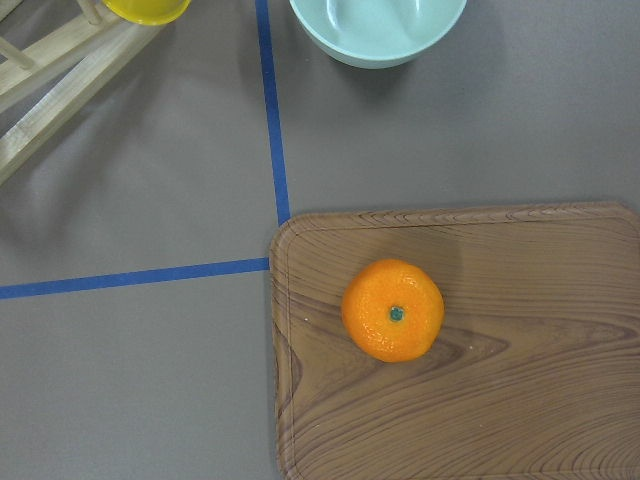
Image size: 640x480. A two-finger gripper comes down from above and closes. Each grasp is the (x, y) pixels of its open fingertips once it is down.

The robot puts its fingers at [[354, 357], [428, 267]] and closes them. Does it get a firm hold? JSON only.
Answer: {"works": true}

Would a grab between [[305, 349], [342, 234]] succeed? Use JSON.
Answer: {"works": false, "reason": "misses"}

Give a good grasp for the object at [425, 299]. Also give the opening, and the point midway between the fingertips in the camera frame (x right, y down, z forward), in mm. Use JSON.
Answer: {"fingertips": [[374, 370], [403, 248]], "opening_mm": 90, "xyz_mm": [49, 48, 334]}

